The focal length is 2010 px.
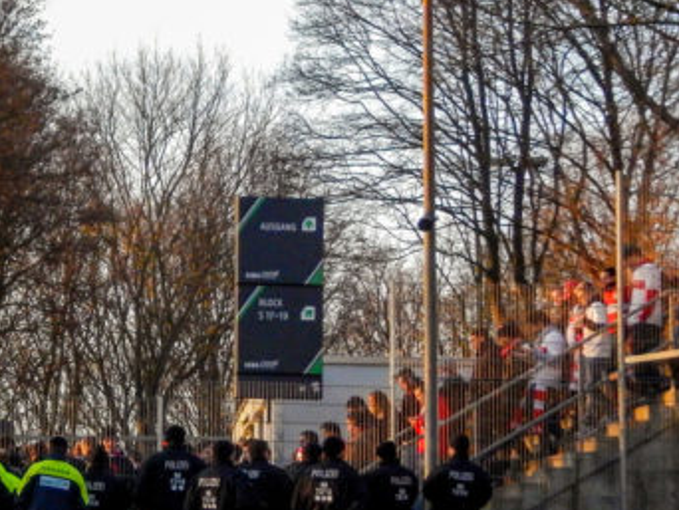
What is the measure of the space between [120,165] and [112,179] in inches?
27.3

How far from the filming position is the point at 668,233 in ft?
96.8

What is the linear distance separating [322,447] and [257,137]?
34416 mm

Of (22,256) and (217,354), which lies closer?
(22,256)

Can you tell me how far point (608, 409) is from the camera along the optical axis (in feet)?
79.2

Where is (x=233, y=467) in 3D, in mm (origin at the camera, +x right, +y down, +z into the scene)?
(-989, 1980, 18692)

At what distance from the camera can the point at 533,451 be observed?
80.7 feet

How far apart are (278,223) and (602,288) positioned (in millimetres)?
4157

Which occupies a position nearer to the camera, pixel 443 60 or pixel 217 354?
pixel 443 60

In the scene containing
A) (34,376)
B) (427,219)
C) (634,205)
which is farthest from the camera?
(34,376)

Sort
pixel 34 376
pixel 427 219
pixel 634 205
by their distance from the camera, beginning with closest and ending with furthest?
pixel 427 219 < pixel 634 205 < pixel 34 376

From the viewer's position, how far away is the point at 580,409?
2434cm

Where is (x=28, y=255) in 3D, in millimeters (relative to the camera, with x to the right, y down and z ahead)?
(-6183, -5, 39886)

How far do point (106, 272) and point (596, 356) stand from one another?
92.5 feet

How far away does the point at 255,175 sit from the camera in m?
52.9

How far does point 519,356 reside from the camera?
2488 centimetres

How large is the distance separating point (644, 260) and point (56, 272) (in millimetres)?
20375

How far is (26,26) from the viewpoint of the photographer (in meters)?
37.7

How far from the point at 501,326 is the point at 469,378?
75 centimetres

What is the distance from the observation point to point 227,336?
5073 centimetres

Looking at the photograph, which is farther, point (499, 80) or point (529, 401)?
point (499, 80)

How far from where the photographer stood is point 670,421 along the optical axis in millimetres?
23908

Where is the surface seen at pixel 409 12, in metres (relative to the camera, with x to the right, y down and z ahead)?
(1.31, -4.53, 37.96)
